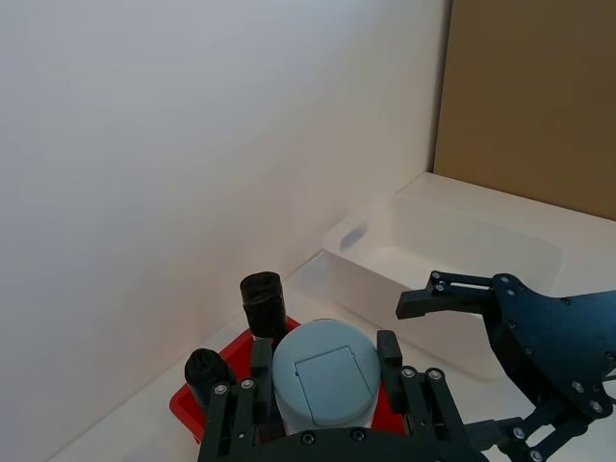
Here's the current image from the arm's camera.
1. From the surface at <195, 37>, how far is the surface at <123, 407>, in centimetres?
47.4 centimetres
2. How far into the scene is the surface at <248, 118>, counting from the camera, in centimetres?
50.6 centimetres
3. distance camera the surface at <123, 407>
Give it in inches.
19.7 inches
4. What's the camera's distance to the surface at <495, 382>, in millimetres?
487 millimetres
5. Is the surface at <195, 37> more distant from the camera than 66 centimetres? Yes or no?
no
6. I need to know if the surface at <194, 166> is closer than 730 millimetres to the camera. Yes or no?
yes
